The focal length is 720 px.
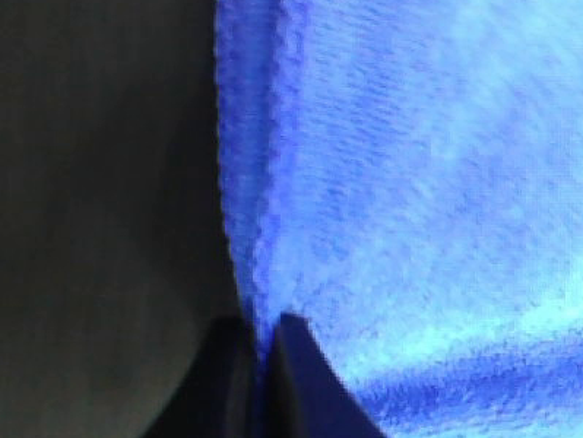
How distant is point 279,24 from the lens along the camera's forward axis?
0.108 metres

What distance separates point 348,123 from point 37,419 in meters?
0.075

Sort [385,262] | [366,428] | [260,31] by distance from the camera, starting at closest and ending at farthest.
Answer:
[366,428], [260,31], [385,262]

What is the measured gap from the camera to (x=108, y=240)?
117 mm

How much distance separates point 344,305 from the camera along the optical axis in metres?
0.132

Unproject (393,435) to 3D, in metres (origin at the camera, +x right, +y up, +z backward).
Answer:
(0.020, -0.043, -0.146)

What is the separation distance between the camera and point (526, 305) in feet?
0.482

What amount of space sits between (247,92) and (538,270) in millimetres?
71

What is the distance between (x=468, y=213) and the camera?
13.4 cm

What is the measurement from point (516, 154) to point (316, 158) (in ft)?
0.128

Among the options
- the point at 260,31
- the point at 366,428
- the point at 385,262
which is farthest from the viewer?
the point at 385,262

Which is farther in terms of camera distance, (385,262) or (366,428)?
(385,262)

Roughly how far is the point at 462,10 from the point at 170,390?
0.085 m

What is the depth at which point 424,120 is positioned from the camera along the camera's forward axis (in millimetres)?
123

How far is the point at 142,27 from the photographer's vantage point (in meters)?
0.103

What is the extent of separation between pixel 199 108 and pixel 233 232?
2.2cm

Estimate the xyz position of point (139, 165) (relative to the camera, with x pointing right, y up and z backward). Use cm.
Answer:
(-2.4, 0.8, -11.2)

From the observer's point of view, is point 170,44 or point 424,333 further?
point 424,333

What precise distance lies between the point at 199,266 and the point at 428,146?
0.147ft

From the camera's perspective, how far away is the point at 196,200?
119 mm

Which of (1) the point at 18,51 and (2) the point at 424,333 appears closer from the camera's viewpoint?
(1) the point at 18,51

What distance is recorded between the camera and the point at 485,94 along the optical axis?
12.5 cm

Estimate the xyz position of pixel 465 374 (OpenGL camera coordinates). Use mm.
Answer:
(34, -31, -148)
